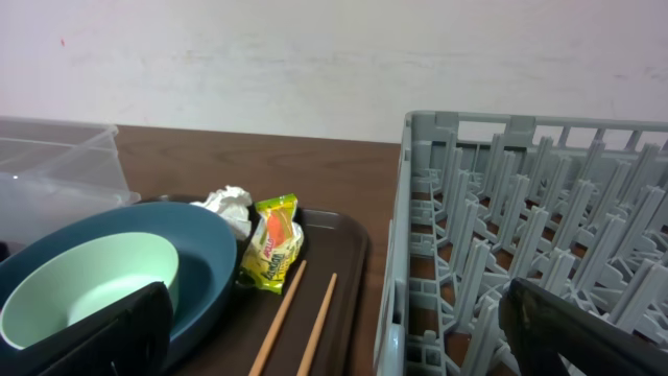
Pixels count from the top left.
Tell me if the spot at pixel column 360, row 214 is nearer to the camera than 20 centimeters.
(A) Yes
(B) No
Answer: B
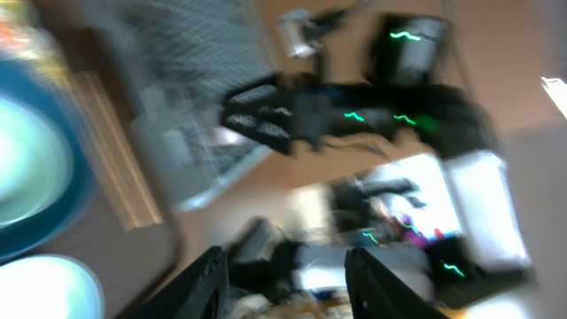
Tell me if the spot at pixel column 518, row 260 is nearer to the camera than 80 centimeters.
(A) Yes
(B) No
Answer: A
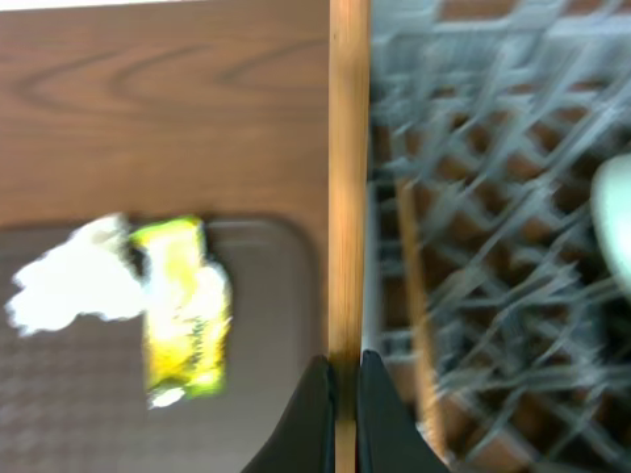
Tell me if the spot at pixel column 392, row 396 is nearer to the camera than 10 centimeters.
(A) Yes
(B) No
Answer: A
